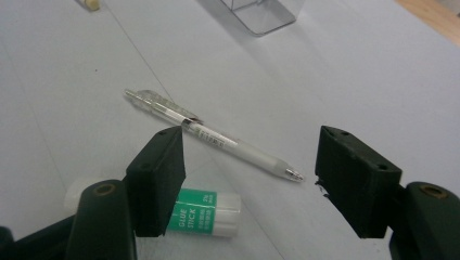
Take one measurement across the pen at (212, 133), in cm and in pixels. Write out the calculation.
Actual size ≈ 14.8 cm
Opposite edges: (127, 90), (303, 180)
Size in the image = √((303 − 127)² + (180 − 90)²) = 198 px
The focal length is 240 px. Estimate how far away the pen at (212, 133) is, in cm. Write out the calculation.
Distance = focal length × actual size ÷ size in the image = 240 × 14.8 ÷ 198 = 17.9 cm
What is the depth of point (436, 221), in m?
0.054
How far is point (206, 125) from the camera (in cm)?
17.5
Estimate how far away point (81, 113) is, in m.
0.177
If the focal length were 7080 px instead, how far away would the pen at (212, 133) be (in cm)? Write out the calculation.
Distance = focal length × actual size ÷ size in the image = 7080 × 14.8 ÷ 198 = 529.2 cm
